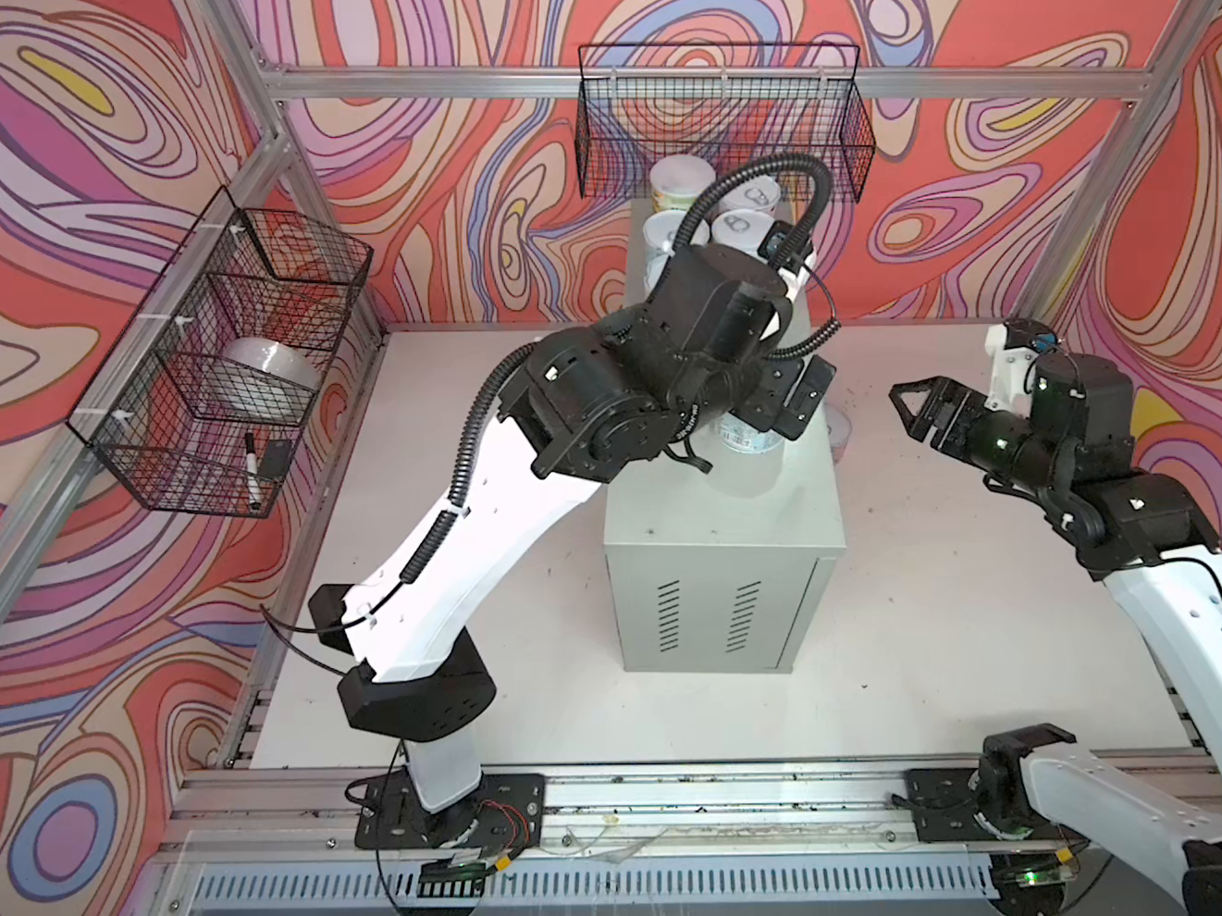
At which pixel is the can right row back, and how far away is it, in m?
(839, 425), 1.025 m
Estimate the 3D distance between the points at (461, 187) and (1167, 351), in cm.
104.6
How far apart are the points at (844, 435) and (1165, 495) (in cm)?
53.8
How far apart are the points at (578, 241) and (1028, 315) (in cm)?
82.3
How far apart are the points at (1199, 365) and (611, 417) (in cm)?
85.9
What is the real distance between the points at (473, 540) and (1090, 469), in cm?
46.4
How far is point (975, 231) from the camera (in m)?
1.151
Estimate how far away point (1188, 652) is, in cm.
44.4
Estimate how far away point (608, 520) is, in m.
0.596
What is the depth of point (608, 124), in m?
0.998
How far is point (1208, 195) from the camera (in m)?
0.851
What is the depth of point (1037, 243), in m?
1.164
